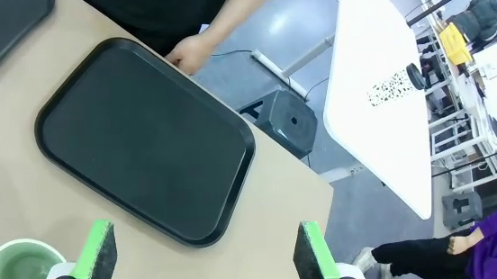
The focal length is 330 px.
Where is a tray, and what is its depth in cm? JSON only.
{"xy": [133, 130], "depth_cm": 51.0}
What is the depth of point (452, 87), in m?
2.169
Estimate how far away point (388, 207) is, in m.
2.144
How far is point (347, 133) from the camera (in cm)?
81.9
